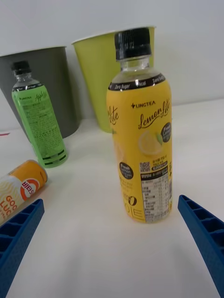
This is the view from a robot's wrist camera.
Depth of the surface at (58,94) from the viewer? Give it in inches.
18.4 in

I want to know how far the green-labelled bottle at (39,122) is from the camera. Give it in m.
0.338 m

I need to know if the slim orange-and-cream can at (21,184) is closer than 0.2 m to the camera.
No

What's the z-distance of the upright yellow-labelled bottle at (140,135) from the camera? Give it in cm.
16.7 cm

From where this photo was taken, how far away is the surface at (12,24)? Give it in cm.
50.4 cm

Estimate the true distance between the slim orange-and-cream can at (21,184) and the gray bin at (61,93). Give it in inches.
11.0 in

